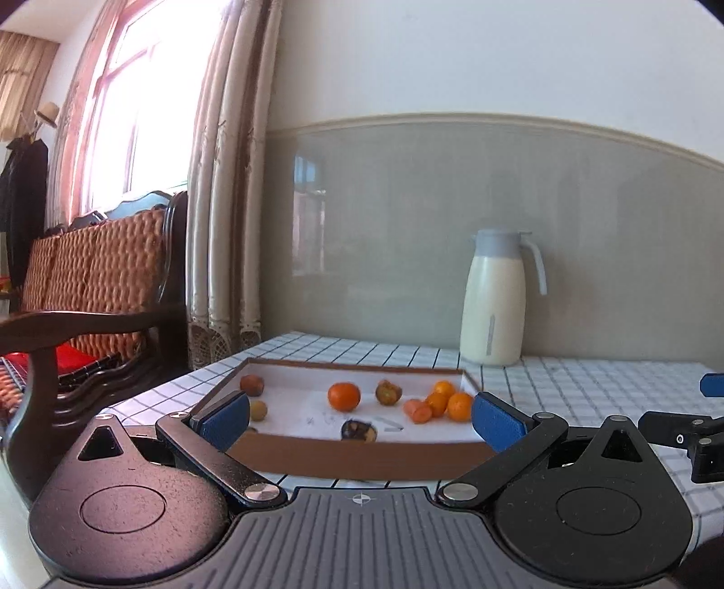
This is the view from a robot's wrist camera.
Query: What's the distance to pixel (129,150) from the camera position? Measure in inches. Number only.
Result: 45.6
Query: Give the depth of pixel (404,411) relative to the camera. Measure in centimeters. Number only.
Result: 41.6
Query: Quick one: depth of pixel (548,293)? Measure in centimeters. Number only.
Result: 68.1
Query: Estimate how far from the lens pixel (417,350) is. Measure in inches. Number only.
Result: 29.2
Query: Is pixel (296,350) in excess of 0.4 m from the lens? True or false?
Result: True.
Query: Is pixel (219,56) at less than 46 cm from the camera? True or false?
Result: False.
